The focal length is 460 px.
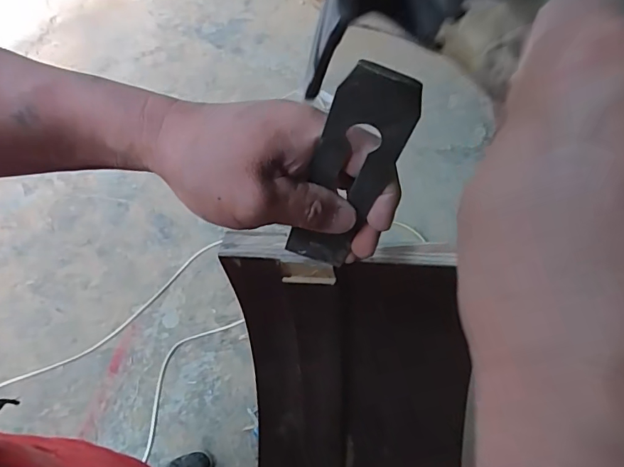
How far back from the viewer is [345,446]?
1.569ft

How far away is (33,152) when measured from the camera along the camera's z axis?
26.5 cm

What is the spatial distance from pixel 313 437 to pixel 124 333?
48.77 inches

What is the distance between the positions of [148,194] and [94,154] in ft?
5.791

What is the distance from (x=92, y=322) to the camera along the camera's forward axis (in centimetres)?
156.3

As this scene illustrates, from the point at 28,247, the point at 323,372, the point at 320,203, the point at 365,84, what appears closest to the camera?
the point at 365,84

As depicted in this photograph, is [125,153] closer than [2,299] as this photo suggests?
Yes

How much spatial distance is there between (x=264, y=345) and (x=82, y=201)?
173.4 centimetres

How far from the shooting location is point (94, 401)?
55.92 inches

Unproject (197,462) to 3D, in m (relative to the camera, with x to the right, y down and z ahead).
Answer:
(-0.325, 0.648, 1.299)

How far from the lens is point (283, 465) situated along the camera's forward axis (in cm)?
49.1

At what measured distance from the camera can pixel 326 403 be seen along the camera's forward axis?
0.474 metres

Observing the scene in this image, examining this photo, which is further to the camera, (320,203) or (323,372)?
(323,372)

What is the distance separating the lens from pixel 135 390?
4.737 feet

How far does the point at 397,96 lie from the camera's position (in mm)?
216

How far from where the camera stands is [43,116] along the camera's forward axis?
9.91 inches

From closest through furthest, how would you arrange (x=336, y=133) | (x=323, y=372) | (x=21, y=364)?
1. (x=336, y=133)
2. (x=323, y=372)
3. (x=21, y=364)

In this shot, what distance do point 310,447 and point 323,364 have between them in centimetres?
10.6

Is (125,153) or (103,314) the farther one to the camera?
(103,314)

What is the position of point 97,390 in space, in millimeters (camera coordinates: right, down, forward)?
(-673, 493, 1437)

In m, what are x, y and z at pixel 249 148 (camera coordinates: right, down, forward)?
(-0.033, -0.045, 0.241)

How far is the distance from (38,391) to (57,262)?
0.474 meters

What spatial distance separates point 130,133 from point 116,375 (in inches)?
56.05
